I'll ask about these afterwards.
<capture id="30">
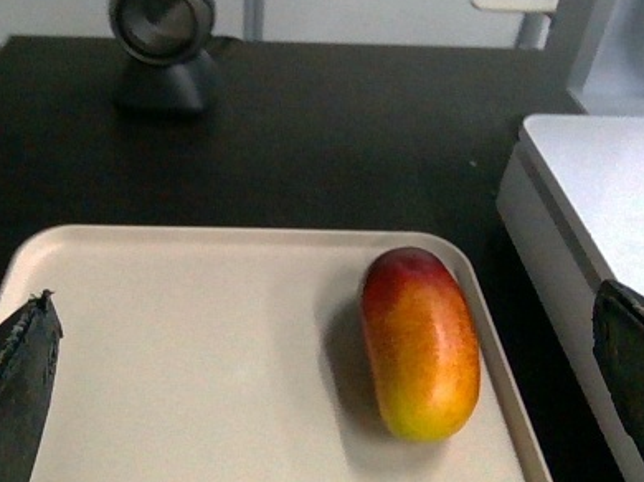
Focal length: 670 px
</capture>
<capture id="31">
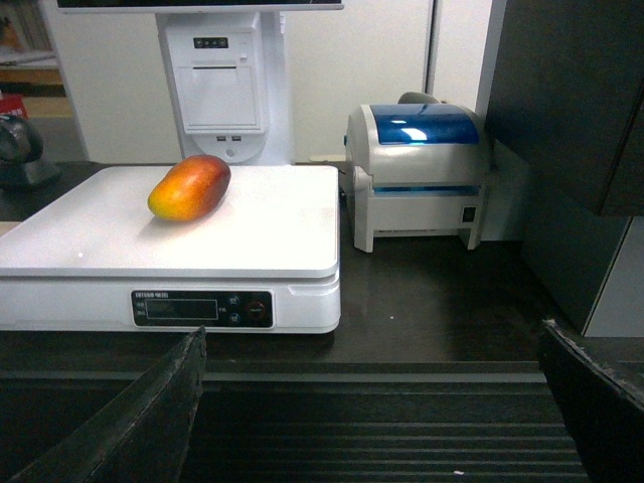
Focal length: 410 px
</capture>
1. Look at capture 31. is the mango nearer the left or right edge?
Left
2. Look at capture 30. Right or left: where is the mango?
Right
